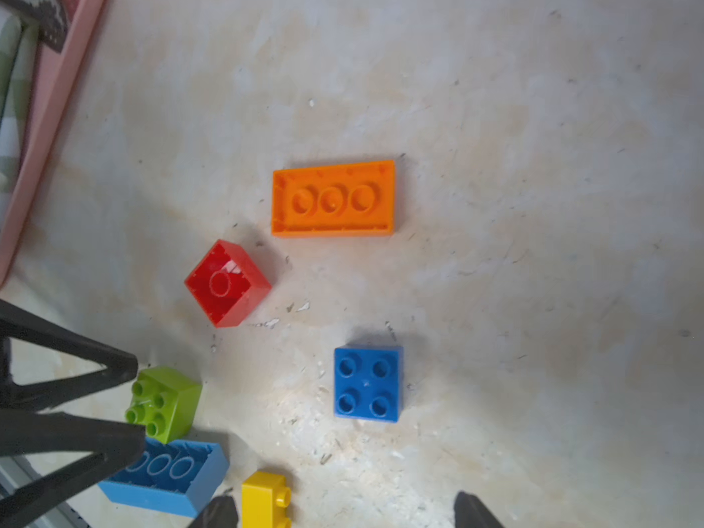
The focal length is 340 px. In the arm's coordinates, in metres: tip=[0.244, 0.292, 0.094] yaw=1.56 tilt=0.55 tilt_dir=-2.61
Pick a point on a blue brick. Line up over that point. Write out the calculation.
Blue brick: at (368, 369)
Spot straight below the gripper: (390, 428)
Error right in the image ≈ -0.010 m
Error up in the image ≈ 0.026 m
Image right, in the arm's axes = (cos(yaw), sin(yaw)) = (cos(1.56), sin(1.56)) = (0.011, 1.000)
Image up, in the arm's axes = (-sin(yaw), cos(yaw)) = (-1.000, 0.011)
Move = error right × image right + error up × image up = -0.010 × (0.011, 1.000) + 0.026 × (-1.000, 0.011) = (-0.026, -0.010) m
New position = tip + move = (0.244, 0.292) + (-0.026, -0.010) = (0.218, 0.282) m
Distance to move = √((-0.026)² + (-0.010)²) = 0.028 m
Lined up before the move (within 0.02 m)? 0.028 ≥ 0.02, so no
